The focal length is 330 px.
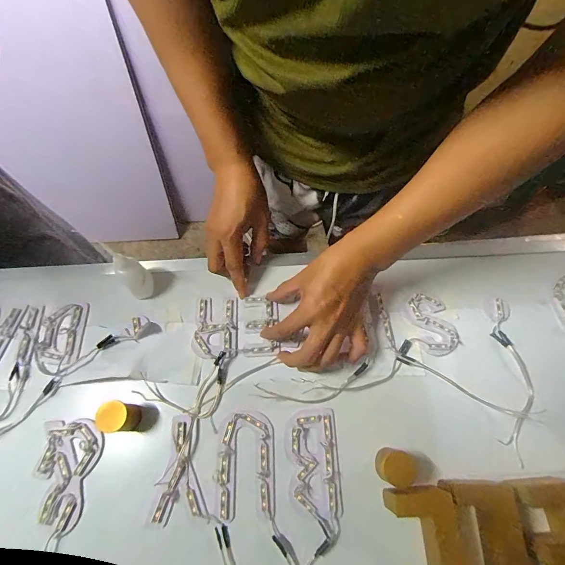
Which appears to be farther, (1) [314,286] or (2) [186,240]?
(2) [186,240]

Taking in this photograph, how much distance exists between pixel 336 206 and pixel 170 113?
36.34 inches

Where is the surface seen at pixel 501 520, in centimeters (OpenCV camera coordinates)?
(21.9, 23.8, 33.2)

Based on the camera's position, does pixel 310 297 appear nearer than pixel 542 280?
Yes

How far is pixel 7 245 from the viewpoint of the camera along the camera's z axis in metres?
0.566

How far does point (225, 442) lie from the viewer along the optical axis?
1.231 ft

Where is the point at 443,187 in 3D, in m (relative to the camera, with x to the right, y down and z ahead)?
(0.153, -0.091, 0.317)

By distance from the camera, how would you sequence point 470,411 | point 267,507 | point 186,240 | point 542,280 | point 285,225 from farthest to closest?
point 186,240, point 285,225, point 542,280, point 470,411, point 267,507

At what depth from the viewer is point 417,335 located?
422 mm

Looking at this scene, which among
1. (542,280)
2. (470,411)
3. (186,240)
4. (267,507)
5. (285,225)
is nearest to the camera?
(267,507)

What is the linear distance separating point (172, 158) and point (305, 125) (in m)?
0.929

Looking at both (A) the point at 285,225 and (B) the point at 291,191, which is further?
(A) the point at 285,225

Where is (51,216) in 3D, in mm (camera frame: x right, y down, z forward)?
(-468, -133, 673)

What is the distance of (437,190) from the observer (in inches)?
12.60

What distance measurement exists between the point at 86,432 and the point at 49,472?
0.053 m

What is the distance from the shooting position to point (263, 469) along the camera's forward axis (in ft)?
1.200

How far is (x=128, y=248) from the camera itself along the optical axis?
1352mm

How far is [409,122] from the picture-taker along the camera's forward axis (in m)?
0.378

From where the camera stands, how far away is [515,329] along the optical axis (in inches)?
16.51

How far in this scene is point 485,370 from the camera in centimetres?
40.8

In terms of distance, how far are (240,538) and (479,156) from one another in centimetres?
43.6

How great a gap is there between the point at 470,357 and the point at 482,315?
5.9 centimetres

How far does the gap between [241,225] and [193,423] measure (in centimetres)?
24.0
